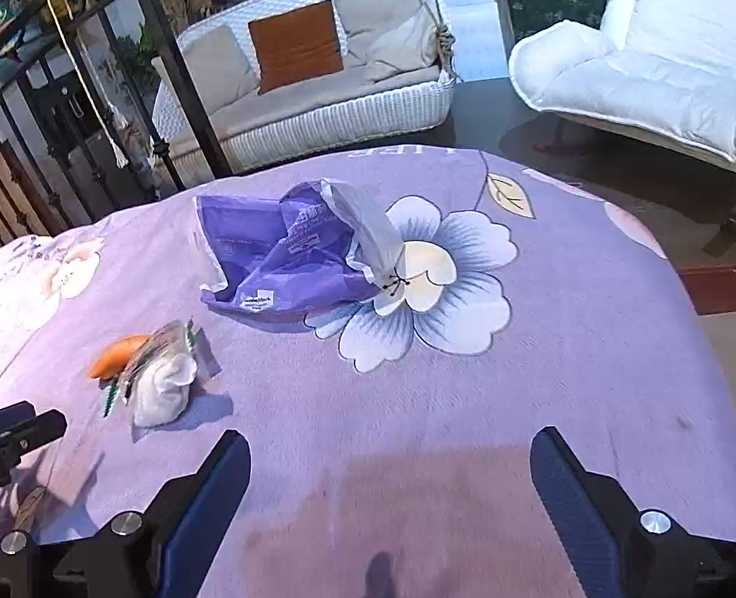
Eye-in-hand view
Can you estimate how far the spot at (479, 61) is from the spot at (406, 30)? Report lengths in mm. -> Somewhere around 1075 millimeters.
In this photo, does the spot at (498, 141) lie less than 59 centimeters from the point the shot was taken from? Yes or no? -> No
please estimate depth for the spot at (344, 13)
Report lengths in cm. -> Maybe 141.9 centimeters.
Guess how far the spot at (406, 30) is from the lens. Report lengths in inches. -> Around 47.9 inches.
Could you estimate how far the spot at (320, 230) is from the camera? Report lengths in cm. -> The camera is 26.2 centimeters from the spot at (320, 230).
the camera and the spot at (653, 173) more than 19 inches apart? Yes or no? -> Yes
